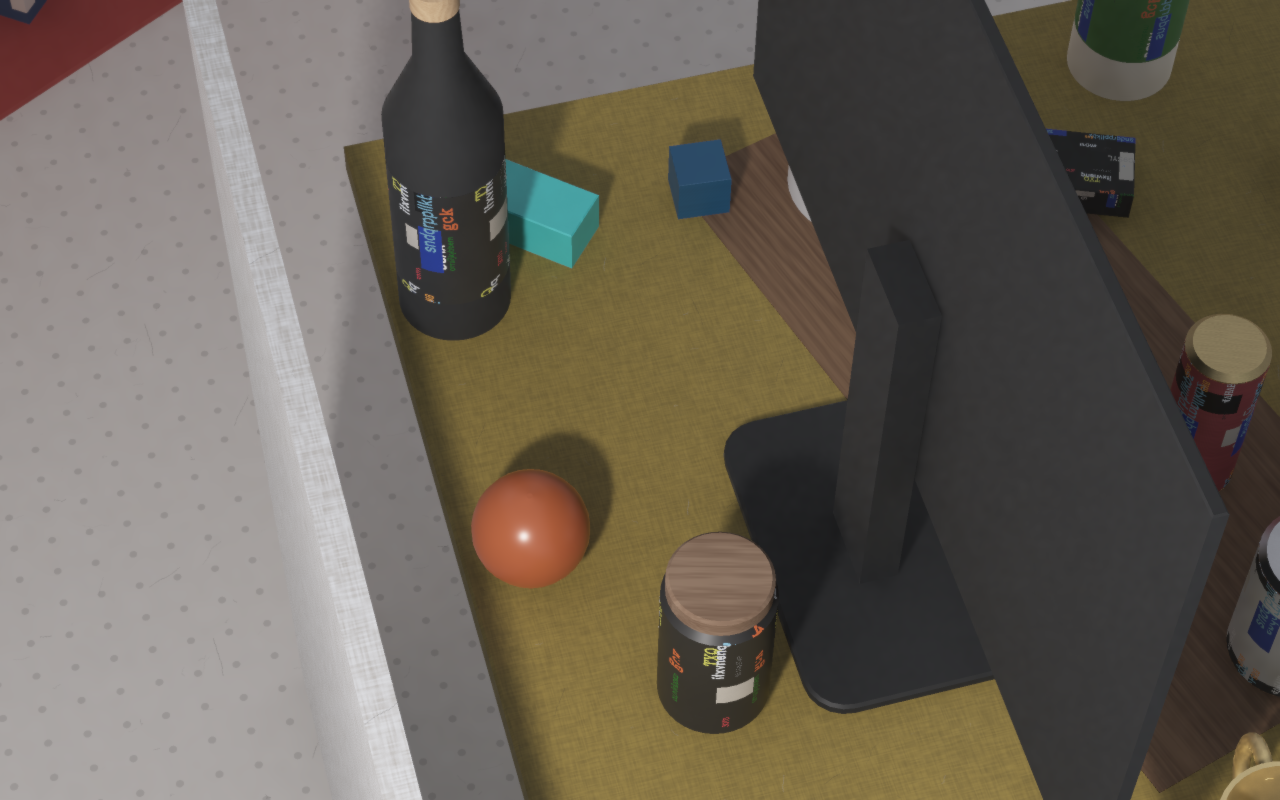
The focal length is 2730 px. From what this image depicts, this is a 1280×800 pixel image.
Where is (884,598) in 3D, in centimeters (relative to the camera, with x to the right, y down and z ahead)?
(15.3, 12.4, 170.6)

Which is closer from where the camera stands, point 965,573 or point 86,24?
point 965,573

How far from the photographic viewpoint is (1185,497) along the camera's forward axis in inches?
46.93

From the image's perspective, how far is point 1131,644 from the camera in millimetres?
1306

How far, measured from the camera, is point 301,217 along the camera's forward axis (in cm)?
282.8

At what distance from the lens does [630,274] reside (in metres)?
1.865

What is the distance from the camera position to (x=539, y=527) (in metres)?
1.665

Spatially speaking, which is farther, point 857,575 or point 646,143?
point 646,143

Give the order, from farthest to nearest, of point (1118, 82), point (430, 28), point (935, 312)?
point (1118, 82), point (430, 28), point (935, 312)

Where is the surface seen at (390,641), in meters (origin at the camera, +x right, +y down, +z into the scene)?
(-0.232, 0.224, 2.538)

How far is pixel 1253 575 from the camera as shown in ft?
5.337

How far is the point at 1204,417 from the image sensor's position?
1.690 metres

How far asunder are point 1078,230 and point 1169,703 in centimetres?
51.2

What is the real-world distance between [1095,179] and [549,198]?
377mm

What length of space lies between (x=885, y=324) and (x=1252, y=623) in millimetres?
317

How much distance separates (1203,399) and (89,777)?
1.192m

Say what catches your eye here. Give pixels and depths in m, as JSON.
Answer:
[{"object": "ball", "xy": [530, 528], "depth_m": 1.664}, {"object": "jar", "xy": [716, 632], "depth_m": 1.562}]

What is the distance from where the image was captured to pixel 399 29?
9.783 feet
